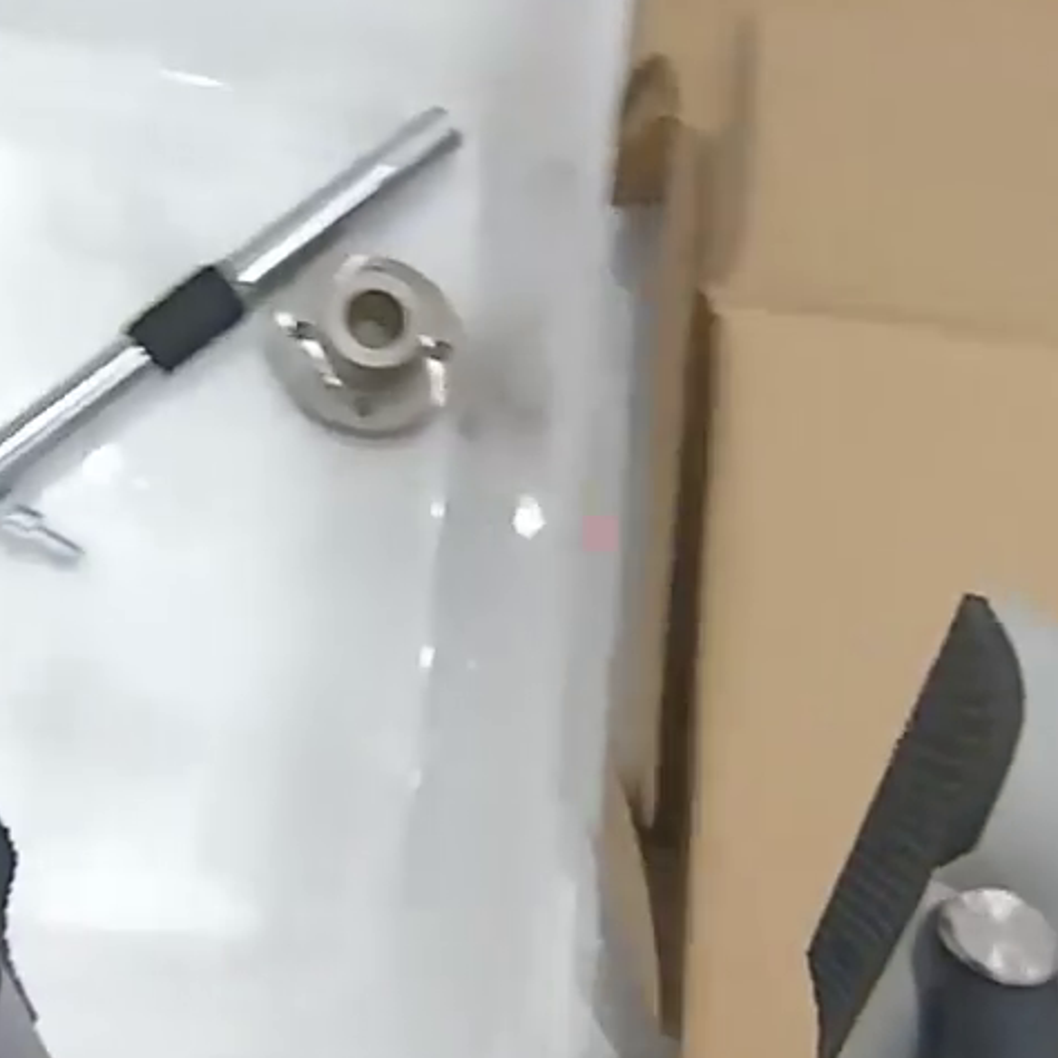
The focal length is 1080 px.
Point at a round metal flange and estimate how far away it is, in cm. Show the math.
Position in the image: (367, 353)
Edge pixels: (300, 405), (444, 297)
Span in the image = sqrt((444 - 300)^2 + (405 - 297)^2) = 180 px
Actual span ≈ 5.5 cm
Depth = focal length * actual span / span in the image = 1080 * 5.5 / 180 = 33.0 cm
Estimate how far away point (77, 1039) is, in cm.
28.8
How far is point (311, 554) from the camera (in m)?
0.32
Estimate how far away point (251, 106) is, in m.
0.34
